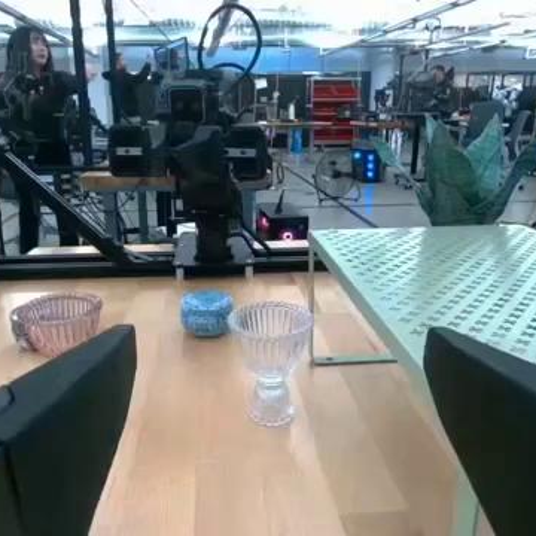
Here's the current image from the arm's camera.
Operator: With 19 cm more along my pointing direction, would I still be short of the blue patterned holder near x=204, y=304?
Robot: yes
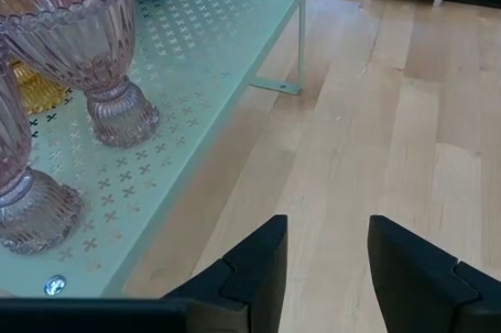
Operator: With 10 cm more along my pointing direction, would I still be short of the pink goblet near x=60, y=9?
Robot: no
